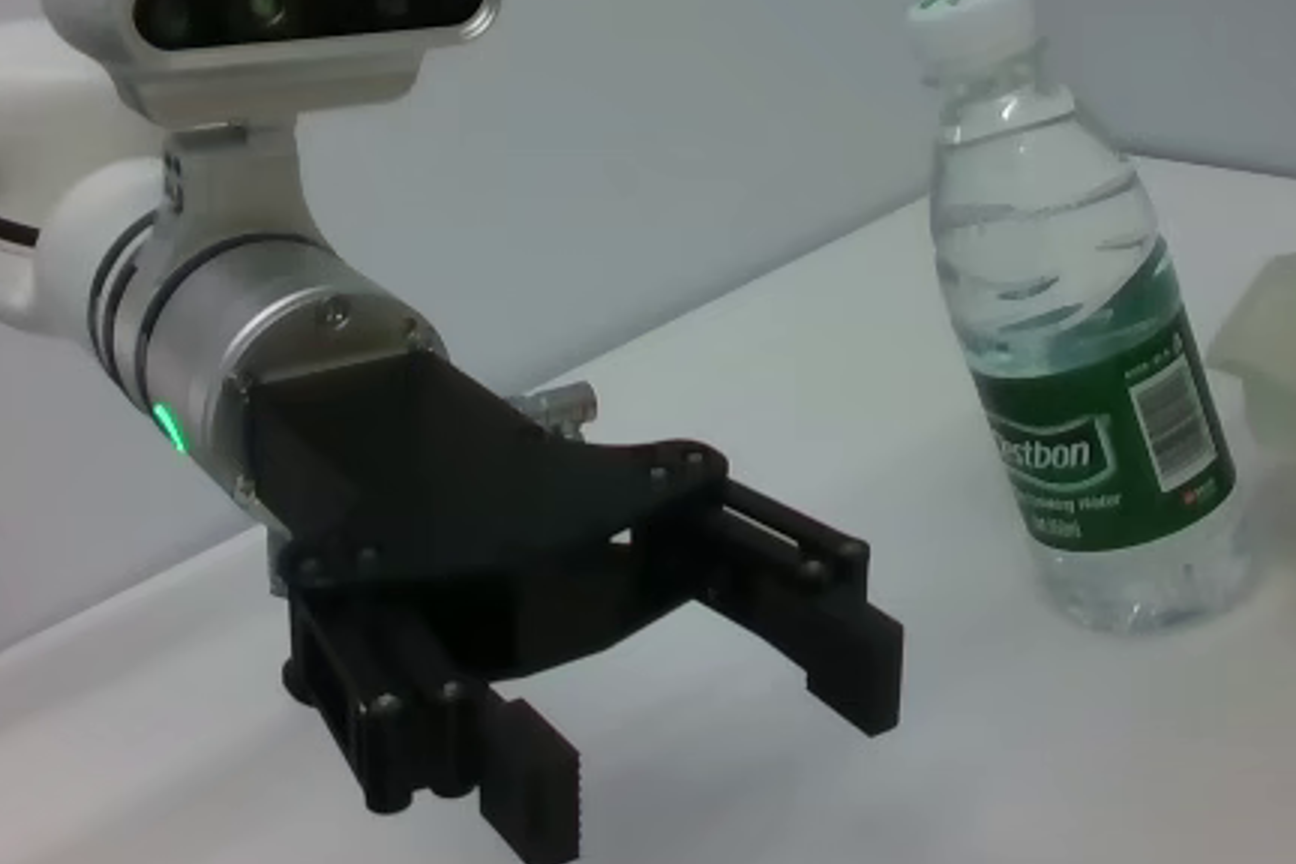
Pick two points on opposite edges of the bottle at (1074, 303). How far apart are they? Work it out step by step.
Real size: about 5.7 cm
Endpoints: (962, 341), (1172, 271)
Size in the image = sqrt((1172 - 962)^2 + (341 - 271)^2) = 221 px
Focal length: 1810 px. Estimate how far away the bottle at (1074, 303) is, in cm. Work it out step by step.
Depth = focal length * real size / size in the image = 1810 * 5.7 / 221 = 46.7 cm
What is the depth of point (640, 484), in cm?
34.3
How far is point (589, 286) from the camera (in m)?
0.900
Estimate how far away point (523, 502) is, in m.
0.335
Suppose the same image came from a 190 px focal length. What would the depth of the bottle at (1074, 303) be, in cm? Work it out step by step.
Depth = focal length * real size / size in the image = 190 * 5.7 / 221 = 4.9 cm
